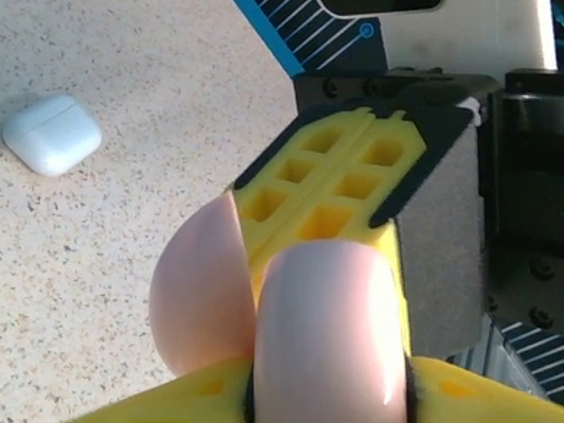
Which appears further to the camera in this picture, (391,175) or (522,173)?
(522,173)

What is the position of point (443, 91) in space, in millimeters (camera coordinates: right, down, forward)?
(40, -30, 135)

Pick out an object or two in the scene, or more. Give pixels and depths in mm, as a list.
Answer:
- white case (52, 133): 348 mm

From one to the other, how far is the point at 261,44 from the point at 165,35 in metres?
0.160

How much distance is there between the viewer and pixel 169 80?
493 millimetres

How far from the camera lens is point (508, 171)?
0.461 feet

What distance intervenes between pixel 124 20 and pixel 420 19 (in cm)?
39.1

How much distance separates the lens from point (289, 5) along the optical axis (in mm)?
699

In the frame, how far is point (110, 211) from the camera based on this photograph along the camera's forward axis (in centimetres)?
38.0

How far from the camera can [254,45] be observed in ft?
2.099

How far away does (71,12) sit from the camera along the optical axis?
445 millimetres

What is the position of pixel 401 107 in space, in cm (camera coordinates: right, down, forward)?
(3.0, -2.6, 13.6)

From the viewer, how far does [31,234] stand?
13.06 inches

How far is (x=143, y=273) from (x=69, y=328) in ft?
0.213

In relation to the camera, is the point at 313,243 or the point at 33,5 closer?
the point at 313,243

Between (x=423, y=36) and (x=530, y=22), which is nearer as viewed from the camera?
(x=530, y=22)

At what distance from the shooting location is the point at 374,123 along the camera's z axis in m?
0.136
